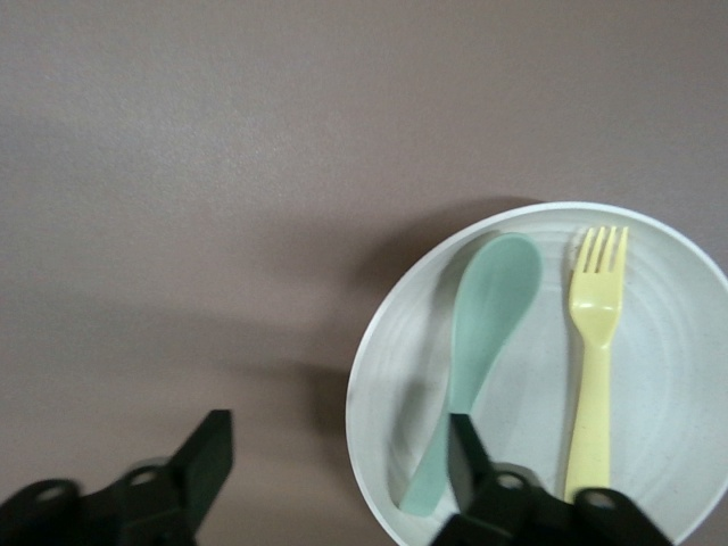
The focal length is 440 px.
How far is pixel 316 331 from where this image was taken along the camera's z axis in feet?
0.73

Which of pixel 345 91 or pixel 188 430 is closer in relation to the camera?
pixel 345 91

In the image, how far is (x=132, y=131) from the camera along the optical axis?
0.20 meters

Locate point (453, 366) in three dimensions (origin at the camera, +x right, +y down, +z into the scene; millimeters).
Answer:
(41, 43, 212)

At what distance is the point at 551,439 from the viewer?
238 mm

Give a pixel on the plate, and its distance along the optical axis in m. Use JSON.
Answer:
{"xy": [670, 374], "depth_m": 0.235}

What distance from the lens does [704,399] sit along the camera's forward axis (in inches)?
9.09

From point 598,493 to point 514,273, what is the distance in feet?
0.39

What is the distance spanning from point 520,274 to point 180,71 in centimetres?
18.3

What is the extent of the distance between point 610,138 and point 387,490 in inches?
8.33

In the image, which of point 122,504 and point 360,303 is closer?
point 122,504

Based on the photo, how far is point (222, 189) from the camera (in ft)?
0.68

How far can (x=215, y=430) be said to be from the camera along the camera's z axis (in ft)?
0.45

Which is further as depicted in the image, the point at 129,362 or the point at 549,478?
the point at 549,478

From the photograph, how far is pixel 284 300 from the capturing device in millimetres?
219

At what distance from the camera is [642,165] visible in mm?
222

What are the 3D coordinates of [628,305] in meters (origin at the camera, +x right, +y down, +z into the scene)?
(0.136, 0.014, 0.228)

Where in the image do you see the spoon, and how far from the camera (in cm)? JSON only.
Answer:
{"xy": [485, 342], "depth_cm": 21.3}

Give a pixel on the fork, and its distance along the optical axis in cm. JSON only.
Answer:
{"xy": [594, 363], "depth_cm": 22.3}

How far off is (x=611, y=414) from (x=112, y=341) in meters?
0.26
